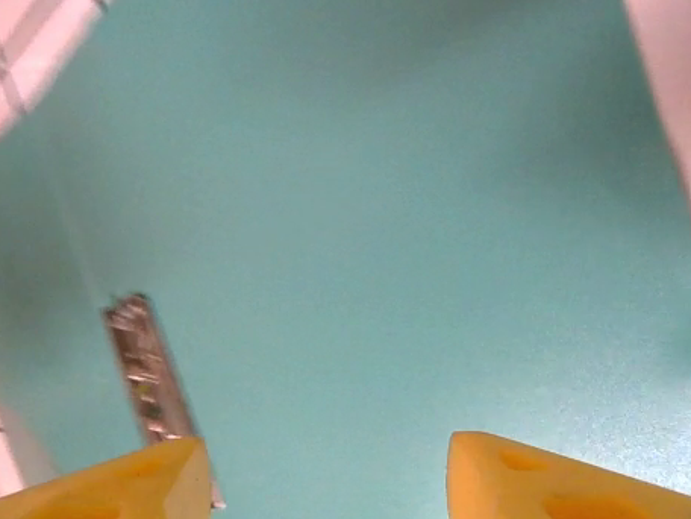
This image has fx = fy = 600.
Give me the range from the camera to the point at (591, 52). Around 4.8 inches.
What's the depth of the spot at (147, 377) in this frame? Its depth is about 10.8 inches.
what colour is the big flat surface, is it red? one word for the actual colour Teal
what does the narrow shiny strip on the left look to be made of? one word Metal
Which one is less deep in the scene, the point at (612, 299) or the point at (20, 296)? The closer one is the point at (612, 299).
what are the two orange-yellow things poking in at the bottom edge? gripper fingertips
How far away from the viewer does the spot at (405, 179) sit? About 6.3 inches.
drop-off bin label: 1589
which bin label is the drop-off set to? The drop-off bin label is 1589.
